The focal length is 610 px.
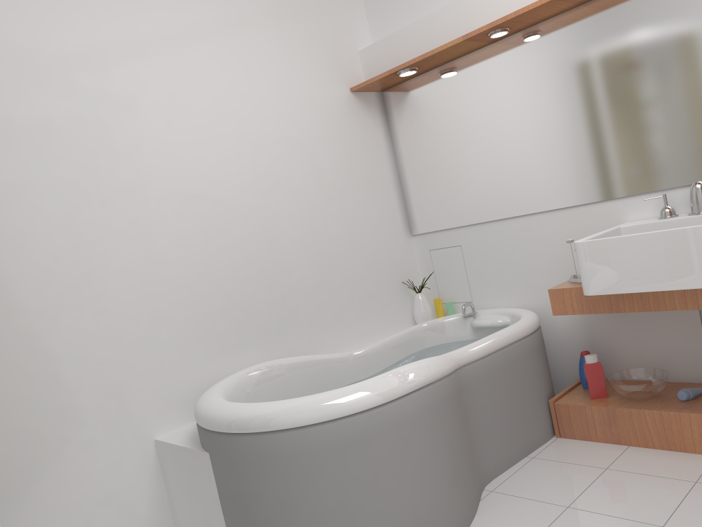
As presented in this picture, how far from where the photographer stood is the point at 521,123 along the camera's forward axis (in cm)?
306

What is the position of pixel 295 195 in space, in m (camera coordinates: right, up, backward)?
(-0.29, 0.35, -3.14)

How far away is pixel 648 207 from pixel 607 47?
2.41 ft

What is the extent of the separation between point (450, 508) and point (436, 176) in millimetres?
1927

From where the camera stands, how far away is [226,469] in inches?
82.5

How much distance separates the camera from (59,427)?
2.27 meters

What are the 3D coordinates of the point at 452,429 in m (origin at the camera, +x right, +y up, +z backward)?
(0.37, -0.61, -2.24)

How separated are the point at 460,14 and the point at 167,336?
2.09 metres

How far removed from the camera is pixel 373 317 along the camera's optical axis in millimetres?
3433

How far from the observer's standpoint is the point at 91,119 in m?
2.47

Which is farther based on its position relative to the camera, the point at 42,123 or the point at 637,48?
the point at 637,48

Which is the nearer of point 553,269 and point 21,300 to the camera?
point 21,300

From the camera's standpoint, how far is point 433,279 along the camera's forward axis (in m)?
3.68

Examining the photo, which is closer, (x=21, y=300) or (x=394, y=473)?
(x=394, y=473)

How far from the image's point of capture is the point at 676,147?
8.44ft

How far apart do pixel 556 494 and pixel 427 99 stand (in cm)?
215

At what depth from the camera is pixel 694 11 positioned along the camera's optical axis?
2.43m

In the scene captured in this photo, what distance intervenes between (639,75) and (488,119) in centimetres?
78

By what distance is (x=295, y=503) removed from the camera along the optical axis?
1.98 metres

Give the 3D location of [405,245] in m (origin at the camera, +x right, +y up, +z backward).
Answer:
(0.33, 0.11, -3.67)

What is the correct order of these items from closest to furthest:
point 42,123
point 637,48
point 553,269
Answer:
point 42,123, point 637,48, point 553,269

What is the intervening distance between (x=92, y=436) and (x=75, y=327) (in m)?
0.42

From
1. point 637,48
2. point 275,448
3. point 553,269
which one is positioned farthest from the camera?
point 553,269
